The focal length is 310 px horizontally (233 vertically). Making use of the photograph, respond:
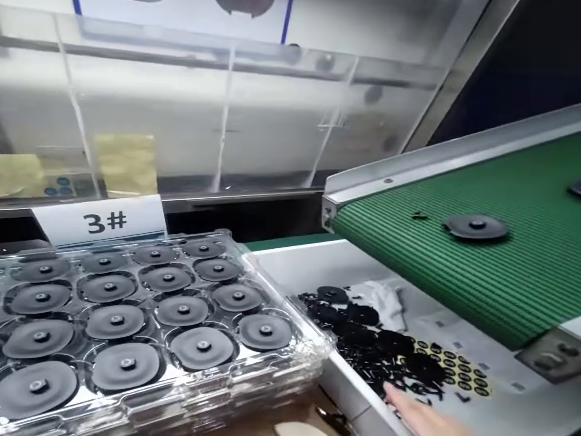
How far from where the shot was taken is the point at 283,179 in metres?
0.705

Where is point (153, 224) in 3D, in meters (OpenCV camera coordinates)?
(-0.267, 0.014, 0.585)

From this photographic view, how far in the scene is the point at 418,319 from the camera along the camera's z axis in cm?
59.1

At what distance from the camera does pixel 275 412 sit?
347 mm

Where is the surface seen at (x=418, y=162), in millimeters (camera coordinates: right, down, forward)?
(204, -111, 594)

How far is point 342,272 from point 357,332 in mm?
207

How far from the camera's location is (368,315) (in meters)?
0.582

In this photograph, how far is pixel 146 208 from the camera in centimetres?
56.7

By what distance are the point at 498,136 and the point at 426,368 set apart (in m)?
0.530

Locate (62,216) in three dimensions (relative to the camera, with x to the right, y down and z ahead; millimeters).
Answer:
(-391, -9, 492)

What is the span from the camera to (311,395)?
37.9cm

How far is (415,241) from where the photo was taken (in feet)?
1.361

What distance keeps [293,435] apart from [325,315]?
9.93 inches

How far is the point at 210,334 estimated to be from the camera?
296 millimetres

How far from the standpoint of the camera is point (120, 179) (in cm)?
51.9
